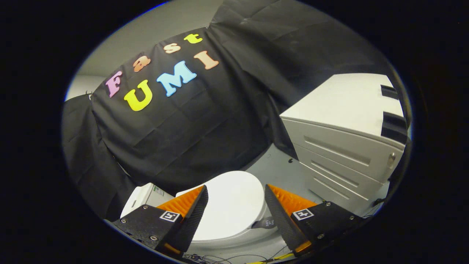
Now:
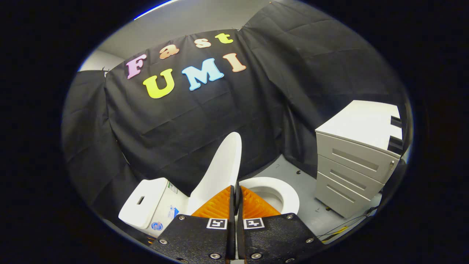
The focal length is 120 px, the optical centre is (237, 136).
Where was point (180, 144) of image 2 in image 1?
[168, 149]
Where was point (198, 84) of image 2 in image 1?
[174, 89]
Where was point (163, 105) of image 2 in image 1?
[146, 116]
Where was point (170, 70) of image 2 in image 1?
[145, 81]
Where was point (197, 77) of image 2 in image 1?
[171, 82]
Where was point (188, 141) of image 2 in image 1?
[175, 145]
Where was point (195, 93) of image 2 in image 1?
[173, 98]
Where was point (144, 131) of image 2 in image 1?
[134, 143]
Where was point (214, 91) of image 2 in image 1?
[190, 93]
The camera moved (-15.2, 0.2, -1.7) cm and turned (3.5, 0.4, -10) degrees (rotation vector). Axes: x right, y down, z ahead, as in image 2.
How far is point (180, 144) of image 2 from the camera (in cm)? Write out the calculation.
Match in image 1: (168, 149)
Lens distortion: too large to triangulate
Depth by eye: about 100.8 cm
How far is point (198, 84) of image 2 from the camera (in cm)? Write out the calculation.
Match in image 1: (174, 89)
Lens distortion: too large to triangulate
Depth by eye: about 102.6 cm
